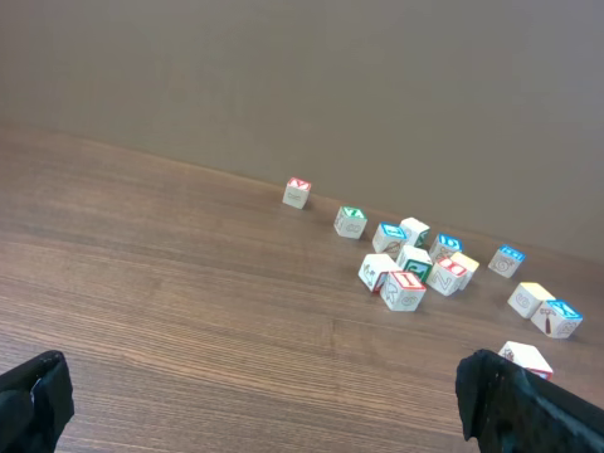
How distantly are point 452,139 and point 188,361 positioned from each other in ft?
1.595

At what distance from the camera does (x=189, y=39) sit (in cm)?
52.9

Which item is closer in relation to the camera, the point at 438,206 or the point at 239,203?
the point at 239,203

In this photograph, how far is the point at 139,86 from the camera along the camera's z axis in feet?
1.820

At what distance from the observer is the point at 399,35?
21.13 inches

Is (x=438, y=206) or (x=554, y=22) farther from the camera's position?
(x=438, y=206)

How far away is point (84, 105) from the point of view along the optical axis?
1.853 ft

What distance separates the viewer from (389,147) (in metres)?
0.610

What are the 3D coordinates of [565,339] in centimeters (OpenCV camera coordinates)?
(29.4, 12.6, 47.6)

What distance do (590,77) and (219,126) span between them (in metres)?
0.508

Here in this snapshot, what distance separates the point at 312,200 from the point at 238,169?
0.123 m

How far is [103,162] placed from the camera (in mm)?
536

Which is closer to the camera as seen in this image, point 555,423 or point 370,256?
point 555,423

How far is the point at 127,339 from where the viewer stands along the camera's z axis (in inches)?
11.88

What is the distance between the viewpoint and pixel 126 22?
515 mm

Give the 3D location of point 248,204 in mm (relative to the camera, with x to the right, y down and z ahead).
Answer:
(-73, -30, 546)

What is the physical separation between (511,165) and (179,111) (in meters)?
0.495
